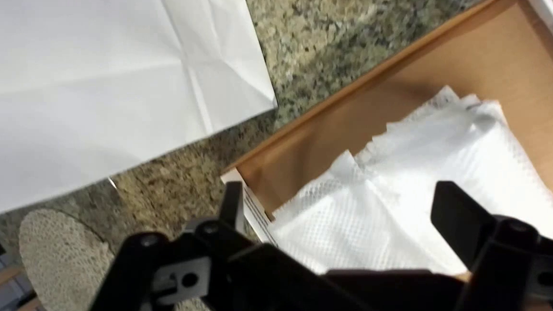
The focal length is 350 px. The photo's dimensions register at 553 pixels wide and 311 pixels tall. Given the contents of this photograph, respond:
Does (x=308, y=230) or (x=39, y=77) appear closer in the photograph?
(x=39, y=77)

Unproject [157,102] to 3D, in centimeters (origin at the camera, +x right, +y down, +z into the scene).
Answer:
(-9.3, -4.2, 27.5)

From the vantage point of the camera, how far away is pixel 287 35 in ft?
1.388

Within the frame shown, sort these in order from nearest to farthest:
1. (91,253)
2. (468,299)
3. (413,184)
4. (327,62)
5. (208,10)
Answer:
1. (468,299)
2. (208,10)
3. (413,184)
4. (327,62)
5. (91,253)

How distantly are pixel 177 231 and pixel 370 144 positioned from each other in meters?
0.296

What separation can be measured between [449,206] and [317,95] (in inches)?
11.82

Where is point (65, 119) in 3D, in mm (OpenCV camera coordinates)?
(-136, -23, 227)

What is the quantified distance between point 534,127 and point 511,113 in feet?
0.077

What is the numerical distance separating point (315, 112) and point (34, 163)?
29.4 cm

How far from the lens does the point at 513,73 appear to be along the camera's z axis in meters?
0.330

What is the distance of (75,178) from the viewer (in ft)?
0.767

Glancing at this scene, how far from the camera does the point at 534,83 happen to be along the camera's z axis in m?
0.325

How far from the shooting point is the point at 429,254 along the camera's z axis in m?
0.386

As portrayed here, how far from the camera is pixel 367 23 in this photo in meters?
0.378

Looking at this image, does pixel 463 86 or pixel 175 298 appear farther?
pixel 463 86

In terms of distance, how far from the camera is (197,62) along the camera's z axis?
309 mm

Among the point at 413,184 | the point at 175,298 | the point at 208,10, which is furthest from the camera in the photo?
the point at 413,184

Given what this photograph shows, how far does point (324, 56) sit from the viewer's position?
411mm

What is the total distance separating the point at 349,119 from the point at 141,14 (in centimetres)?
24.9

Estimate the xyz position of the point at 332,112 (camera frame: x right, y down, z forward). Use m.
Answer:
(0.068, -0.052, 0.425)

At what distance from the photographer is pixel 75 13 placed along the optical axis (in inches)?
9.27

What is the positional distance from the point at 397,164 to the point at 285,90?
168 mm
